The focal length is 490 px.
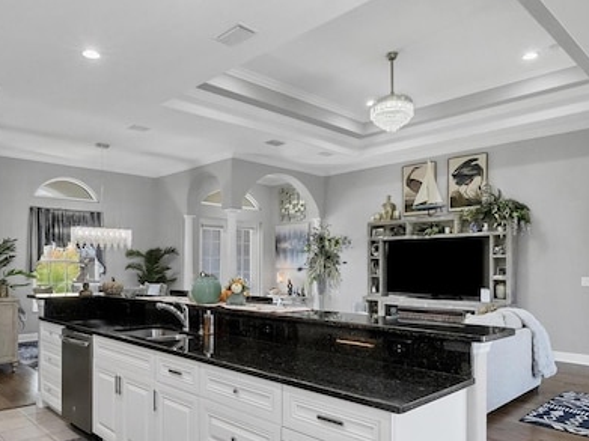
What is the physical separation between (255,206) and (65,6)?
768 centimetres

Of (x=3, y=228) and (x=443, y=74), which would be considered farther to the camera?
(x=3, y=228)

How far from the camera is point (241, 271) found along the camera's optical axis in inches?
428

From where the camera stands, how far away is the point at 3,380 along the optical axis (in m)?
4.97

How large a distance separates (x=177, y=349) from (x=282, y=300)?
39.0 inches

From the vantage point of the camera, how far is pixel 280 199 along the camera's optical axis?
11319 mm

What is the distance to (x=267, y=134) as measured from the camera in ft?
22.2

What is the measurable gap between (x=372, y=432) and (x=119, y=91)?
449 cm

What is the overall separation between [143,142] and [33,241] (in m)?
2.67

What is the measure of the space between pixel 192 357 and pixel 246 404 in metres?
0.45

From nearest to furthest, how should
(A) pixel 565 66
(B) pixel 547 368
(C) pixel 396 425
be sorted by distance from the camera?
(C) pixel 396 425 → (B) pixel 547 368 → (A) pixel 565 66

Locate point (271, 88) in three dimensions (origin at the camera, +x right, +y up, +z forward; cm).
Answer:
(-30, 161, 610)

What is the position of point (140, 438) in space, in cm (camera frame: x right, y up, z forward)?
(-92, -131, 274)

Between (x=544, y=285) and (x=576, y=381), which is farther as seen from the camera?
(x=544, y=285)

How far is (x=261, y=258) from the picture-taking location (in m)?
10.9

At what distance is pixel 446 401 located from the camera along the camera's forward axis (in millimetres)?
1965

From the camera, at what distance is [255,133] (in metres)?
6.64

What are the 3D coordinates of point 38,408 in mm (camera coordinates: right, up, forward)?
(-2298, -1689, 4007)

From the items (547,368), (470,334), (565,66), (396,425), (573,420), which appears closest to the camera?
(396,425)

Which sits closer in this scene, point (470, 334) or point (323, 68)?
point (470, 334)

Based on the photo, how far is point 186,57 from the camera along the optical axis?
430 centimetres

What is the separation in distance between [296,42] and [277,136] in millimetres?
2040

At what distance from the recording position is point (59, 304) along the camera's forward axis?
4.15 m
